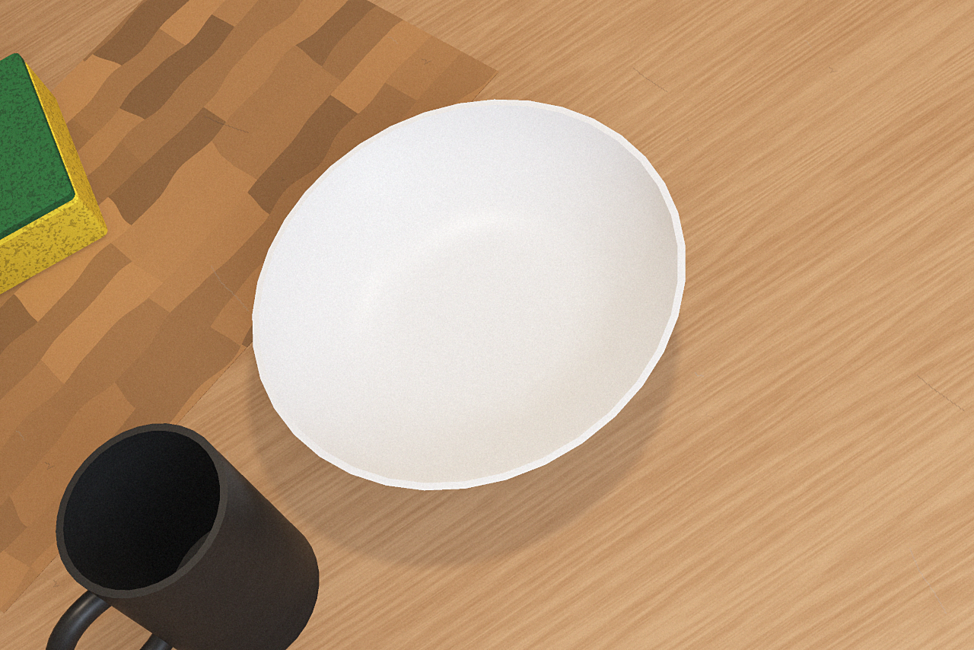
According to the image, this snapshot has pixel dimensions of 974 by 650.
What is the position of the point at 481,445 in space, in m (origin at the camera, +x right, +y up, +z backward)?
(-0.002, -0.049, -0.600)

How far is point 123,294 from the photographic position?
0.700 metres

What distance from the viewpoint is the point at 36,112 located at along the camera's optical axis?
71.8 cm

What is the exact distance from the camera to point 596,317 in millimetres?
621

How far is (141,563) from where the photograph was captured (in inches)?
23.19

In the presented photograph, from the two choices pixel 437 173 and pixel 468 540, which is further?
pixel 437 173

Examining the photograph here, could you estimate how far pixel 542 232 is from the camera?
2.130ft

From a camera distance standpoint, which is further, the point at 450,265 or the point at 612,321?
the point at 450,265

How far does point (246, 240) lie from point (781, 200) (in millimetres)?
250

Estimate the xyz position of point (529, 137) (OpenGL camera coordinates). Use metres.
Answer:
(0.019, 0.083, -0.648)

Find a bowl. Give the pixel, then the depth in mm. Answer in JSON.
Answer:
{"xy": [469, 294], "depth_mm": 644}

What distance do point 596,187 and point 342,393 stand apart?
14.1cm

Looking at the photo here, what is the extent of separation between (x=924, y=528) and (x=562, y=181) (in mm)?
214

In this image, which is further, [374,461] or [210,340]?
[210,340]

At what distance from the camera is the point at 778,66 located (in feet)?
2.181

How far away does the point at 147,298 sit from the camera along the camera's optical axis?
69.5cm

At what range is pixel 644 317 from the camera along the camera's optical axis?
0.598 meters

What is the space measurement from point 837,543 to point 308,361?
232 millimetres
